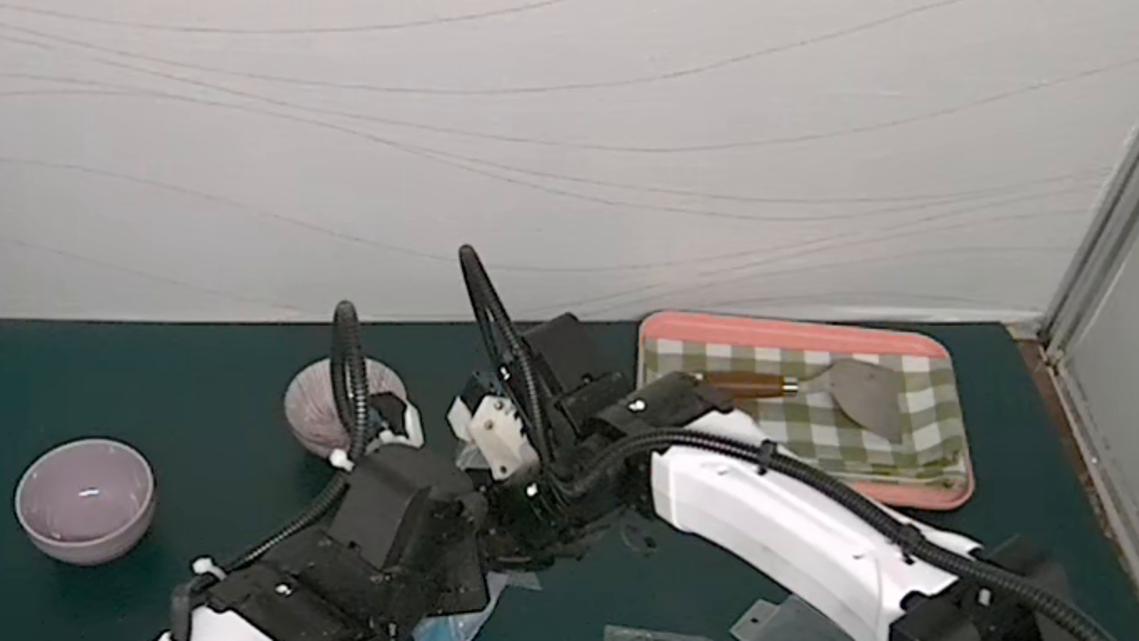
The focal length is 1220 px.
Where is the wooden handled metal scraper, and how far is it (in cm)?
(868, 393), 117.5 cm
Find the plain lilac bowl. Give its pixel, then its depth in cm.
(87, 499), 107.0 cm
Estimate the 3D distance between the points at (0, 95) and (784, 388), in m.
0.757
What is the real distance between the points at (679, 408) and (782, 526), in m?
0.114
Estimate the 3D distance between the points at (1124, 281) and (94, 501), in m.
1.001
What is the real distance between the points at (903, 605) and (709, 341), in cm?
68.5
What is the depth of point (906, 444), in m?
1.141
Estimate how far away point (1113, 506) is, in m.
1.158
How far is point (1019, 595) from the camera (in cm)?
56.1
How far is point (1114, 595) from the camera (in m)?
1.062
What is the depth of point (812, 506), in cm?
62.9
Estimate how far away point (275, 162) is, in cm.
111.5
